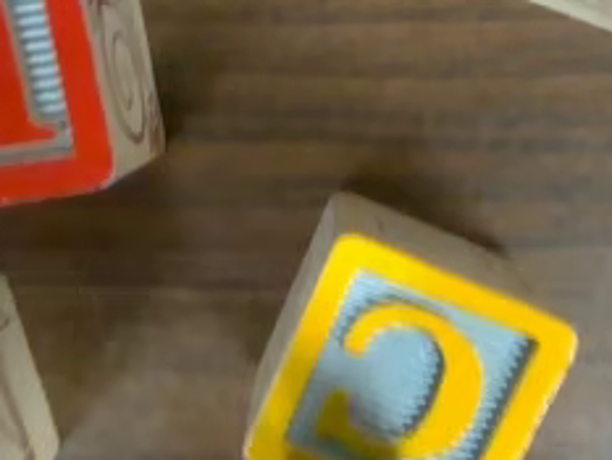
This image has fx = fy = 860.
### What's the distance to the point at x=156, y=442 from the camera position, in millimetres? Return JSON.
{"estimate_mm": 132}

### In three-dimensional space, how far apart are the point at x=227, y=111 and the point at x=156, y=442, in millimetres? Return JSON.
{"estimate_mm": 52}

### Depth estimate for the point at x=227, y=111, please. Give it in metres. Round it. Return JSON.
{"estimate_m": 0.12}

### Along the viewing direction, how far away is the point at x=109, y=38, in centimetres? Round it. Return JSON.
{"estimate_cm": 10}

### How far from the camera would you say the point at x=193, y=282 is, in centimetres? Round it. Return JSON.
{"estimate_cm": 13}

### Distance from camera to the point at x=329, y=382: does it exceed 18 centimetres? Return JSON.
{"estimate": false}

